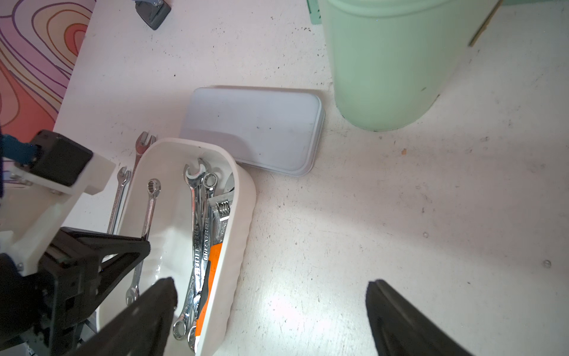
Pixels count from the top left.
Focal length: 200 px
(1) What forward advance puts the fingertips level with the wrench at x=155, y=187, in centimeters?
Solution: ~19 cm
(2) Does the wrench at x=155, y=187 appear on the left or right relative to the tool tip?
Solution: left
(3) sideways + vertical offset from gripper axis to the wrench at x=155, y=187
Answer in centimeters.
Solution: left by 18 cm / down by 5 cm
